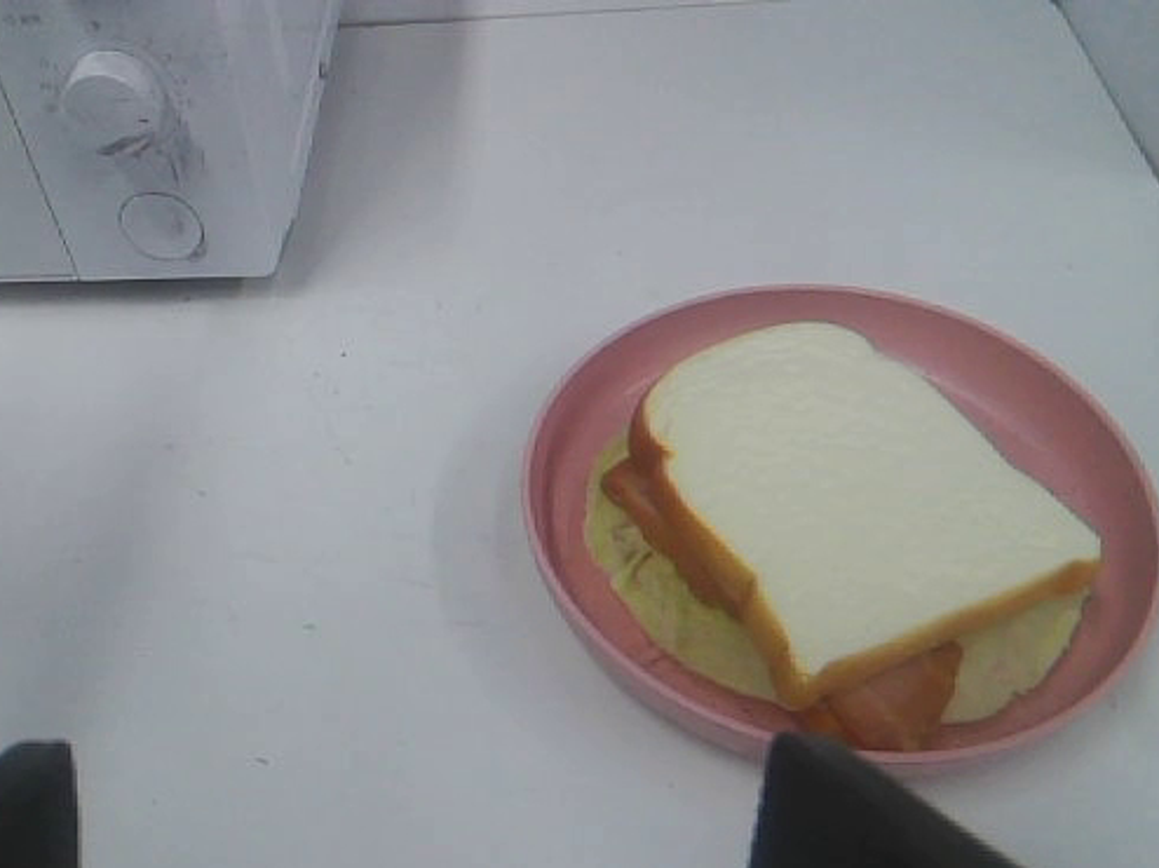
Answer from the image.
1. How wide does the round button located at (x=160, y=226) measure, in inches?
About 1.4 in, judging by the image.
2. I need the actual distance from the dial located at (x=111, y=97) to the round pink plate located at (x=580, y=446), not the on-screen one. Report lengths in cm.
Estimated: 22.1 cm.
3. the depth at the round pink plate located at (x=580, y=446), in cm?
It's 44.7 cm away.
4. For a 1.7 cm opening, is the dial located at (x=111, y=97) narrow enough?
nope
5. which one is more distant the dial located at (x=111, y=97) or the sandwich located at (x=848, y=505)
Farther: the dial
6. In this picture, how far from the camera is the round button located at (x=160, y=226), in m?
Depth: 0.510 m.
